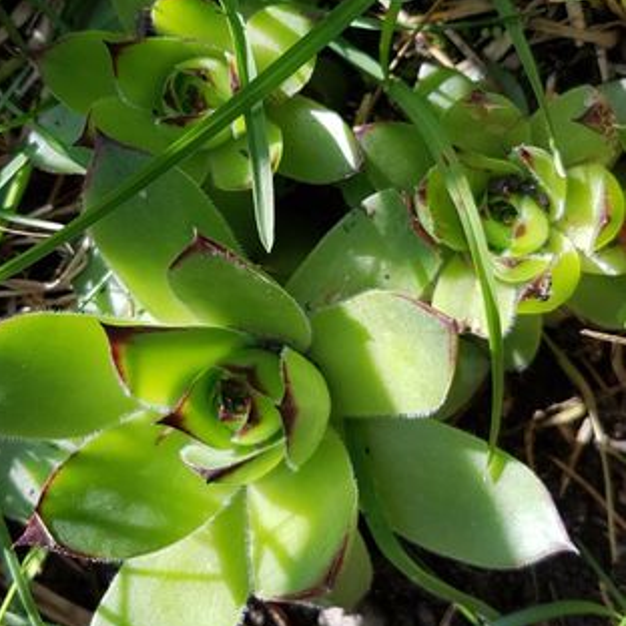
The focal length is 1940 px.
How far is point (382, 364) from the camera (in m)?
0.356
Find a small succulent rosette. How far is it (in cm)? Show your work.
Location: (197, 75)
Edge pixels: (69, 35), (358, 159)
Span in pixels = √((358 - 69)² + (159 - 35)²) = 314 px
Physical span ≈ 6.0 cm
Distance from the camera = focal length × physical span / span in pixels = 1940 × 6.0 / 314 = 37.1 cm
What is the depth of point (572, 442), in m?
0.404
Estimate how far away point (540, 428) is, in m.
0.404
